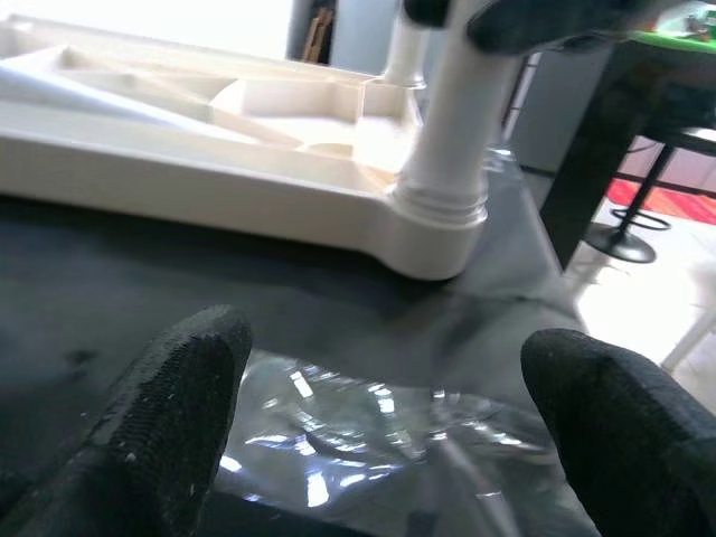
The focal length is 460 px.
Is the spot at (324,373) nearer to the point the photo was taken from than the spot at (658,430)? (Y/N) N
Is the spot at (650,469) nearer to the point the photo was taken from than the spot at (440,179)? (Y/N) Y
